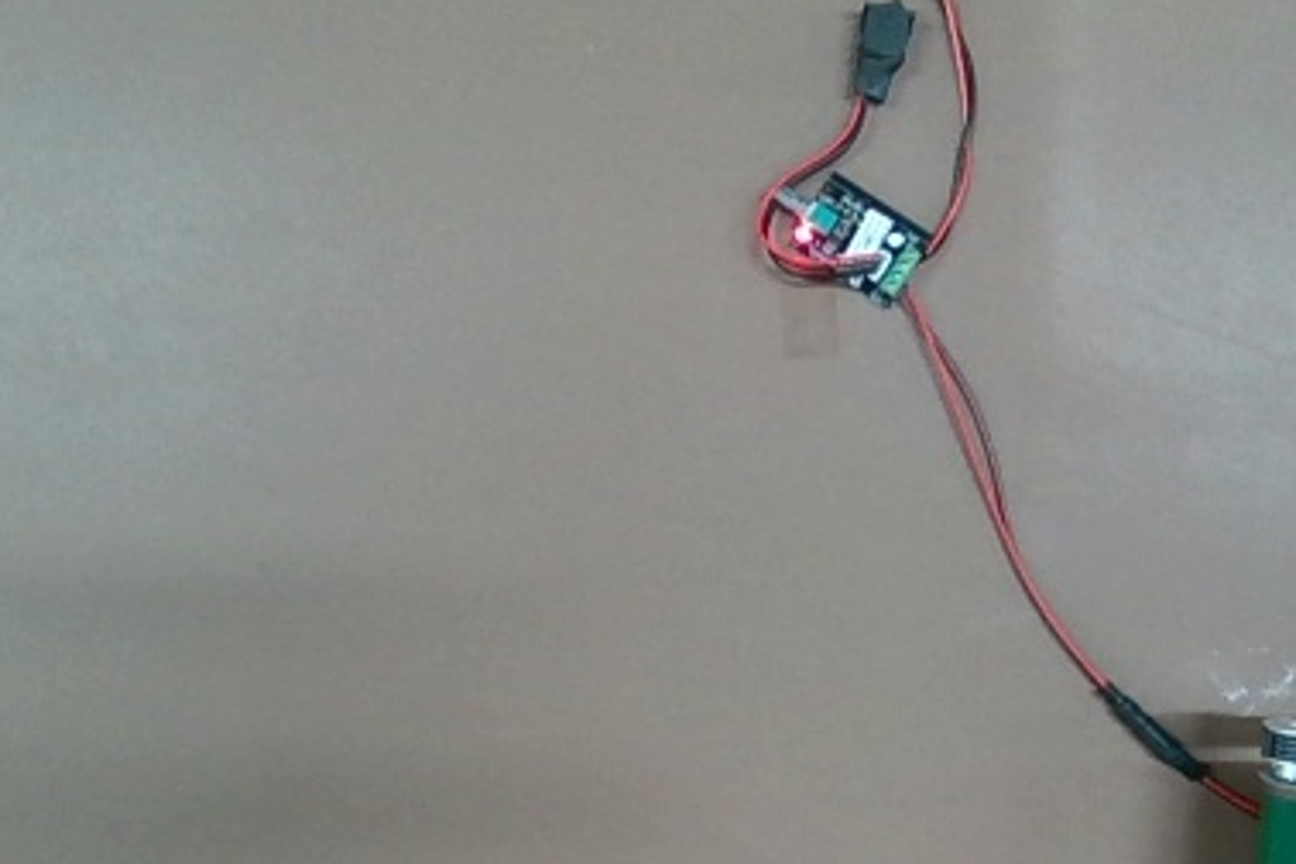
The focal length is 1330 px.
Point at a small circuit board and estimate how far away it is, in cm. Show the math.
Pixel: (852, 224)
Opposite edges: (810, 207), (910, 273)
Size in the image = sqrt((910 - 810)**2 + (273 - 207)**2) = 120 px
Physical size ~ 4.8 cm
Distance = focal length * physical size / size in the image = 1330 * 4.8 / 120 = 53.2 cm
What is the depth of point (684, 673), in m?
0.573
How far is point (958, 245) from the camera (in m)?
0.551
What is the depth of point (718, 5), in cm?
53.4
